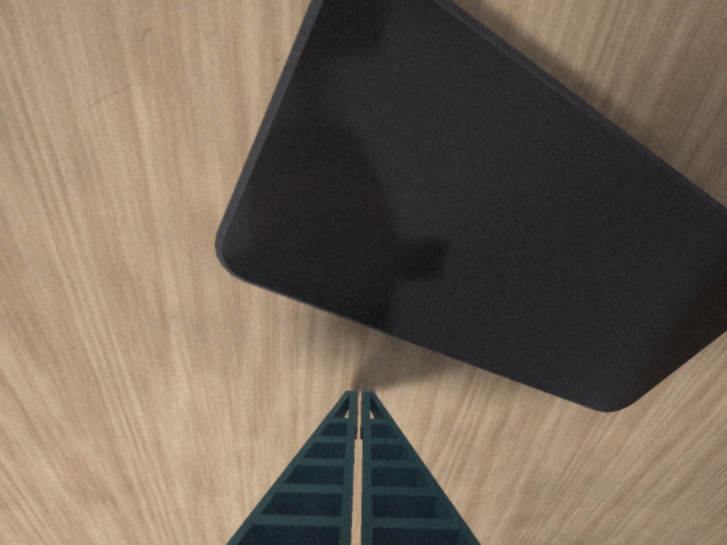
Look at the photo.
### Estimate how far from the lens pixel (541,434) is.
16.7 centimeters

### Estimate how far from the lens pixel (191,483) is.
16.2 centimeters

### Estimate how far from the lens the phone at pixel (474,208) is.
9.7 centimeters

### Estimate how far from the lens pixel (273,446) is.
15.4 centimeters

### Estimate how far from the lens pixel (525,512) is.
20.5 centimeters

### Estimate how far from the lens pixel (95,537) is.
17.7 centimeters

